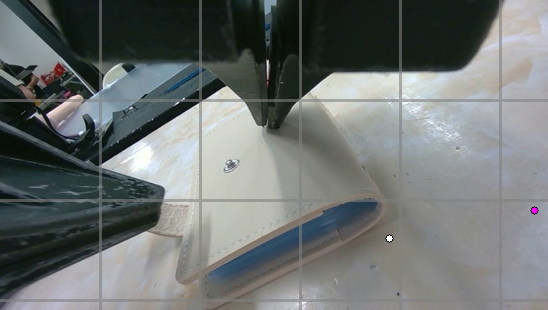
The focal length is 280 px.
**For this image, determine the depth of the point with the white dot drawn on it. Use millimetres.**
About 88 mm

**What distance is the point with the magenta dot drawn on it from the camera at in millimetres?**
About 73 mm

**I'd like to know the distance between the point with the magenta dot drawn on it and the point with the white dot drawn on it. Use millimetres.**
About 37 mm

